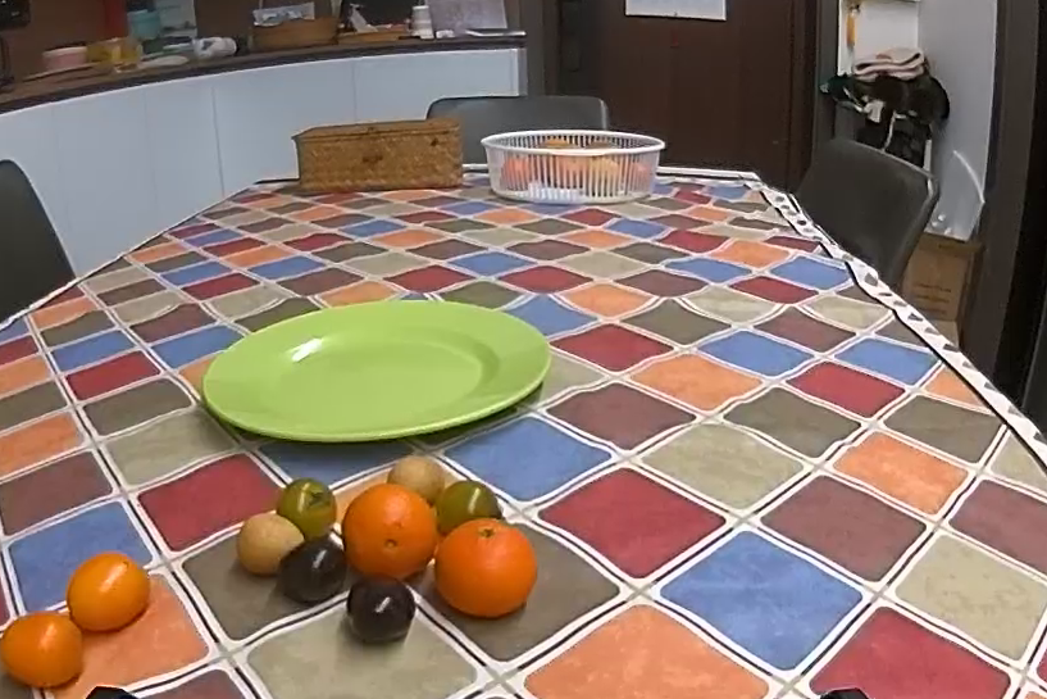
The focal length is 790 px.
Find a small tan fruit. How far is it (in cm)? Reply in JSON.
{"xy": [269, 538], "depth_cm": 32.5}
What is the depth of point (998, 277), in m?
1.704
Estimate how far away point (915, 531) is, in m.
0.343
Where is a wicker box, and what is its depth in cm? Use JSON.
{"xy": [412, 150], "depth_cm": 112.3}
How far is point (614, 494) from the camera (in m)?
0.384
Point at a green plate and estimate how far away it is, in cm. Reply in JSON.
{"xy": [404, 364], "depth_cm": 52.4}
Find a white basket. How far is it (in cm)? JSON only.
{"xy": [546, 167], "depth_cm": 98.7}
